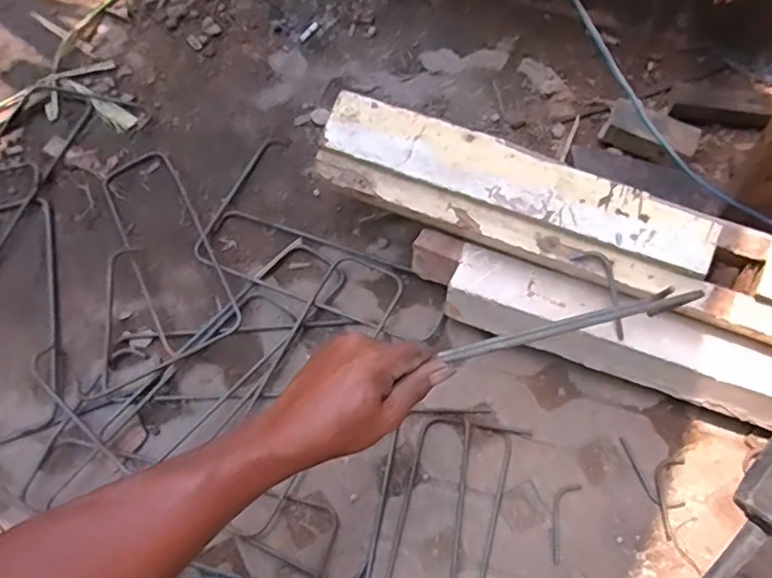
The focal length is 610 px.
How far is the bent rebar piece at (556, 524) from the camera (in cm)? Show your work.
Opposite edges: (577, 483), (553, 564)
Actual size: about 9.6 cm
Size in the image = sqrt((577 - 553)^2 + (564 - 483)^2) = 84 px
Distance from the camera = focal length * actual size / size in the image = 610 * 9.6 / 84 = 69.7 cm
